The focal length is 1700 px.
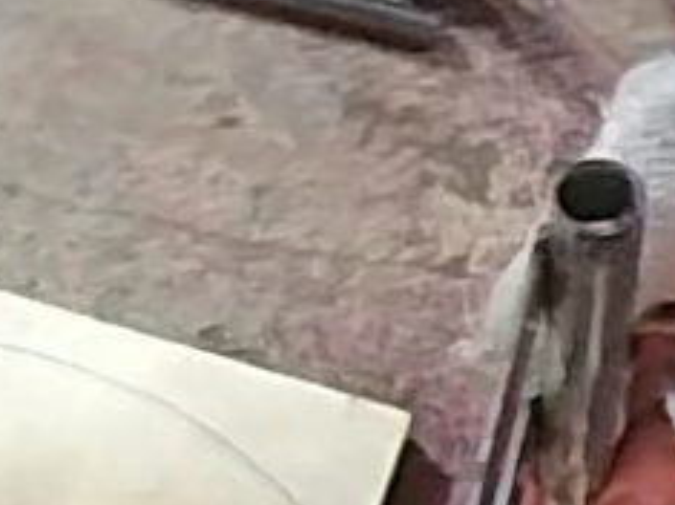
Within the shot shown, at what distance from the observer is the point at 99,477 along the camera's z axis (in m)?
0.569

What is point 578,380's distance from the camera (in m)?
0.306

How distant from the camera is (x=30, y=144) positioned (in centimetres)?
66.8

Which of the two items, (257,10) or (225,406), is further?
(257,10)

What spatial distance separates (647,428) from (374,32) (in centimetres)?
36.4

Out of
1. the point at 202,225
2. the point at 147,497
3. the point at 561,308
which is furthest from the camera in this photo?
the point at 202,225

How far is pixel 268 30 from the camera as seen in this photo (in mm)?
684

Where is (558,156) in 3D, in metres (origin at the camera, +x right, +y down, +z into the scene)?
(0.086, -0.037, 0.655)

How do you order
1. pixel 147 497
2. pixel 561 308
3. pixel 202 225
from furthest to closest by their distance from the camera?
1. pixel 202 225
2. pixel 147 497
3. pixel 561 308

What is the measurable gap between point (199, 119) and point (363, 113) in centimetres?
6.4

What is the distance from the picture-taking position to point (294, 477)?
566 millimetres

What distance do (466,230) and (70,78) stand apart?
172mm

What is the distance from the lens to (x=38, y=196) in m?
0.654

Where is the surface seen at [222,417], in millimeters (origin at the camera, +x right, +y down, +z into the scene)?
(-39, 56, 578)

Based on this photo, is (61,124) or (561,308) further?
(61,124)

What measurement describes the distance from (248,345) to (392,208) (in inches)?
3.07

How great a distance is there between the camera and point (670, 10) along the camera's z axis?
683mm

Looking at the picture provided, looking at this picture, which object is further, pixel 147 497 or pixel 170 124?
pixel 170 124

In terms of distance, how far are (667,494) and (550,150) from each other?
0.329 m

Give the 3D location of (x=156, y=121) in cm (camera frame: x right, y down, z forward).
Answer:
(-7.1, -5.1, 67.1)

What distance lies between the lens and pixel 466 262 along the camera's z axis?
63.2cm

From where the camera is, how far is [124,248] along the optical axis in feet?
2.103

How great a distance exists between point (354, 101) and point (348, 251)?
67mm
